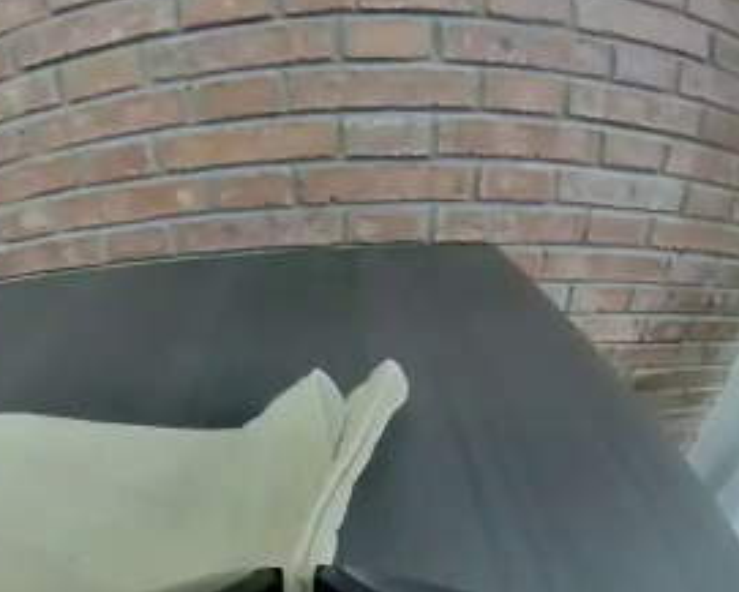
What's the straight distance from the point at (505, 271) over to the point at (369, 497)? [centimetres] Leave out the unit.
36.9
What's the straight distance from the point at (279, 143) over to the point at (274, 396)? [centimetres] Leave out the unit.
35.5
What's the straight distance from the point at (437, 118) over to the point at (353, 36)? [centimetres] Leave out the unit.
14.4
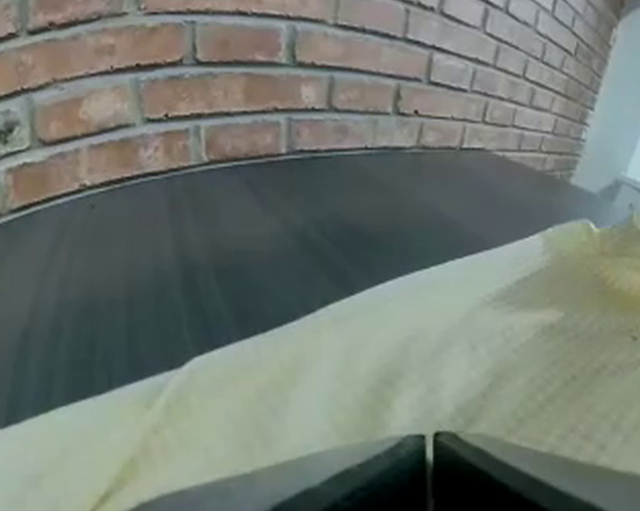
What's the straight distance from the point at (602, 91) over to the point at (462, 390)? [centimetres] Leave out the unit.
125.7
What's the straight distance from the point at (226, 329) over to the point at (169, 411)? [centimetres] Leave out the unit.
5.3
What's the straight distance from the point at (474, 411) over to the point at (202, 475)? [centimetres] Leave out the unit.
12.3
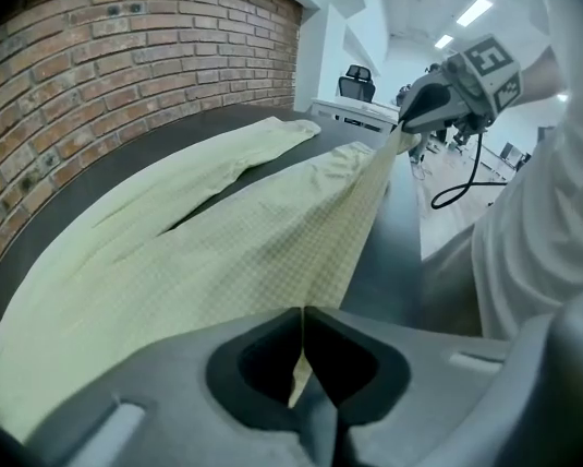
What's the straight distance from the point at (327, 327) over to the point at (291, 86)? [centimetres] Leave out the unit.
143.6
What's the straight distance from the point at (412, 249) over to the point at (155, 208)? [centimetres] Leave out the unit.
33.8
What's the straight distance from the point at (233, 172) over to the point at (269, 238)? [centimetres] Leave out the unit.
14.3
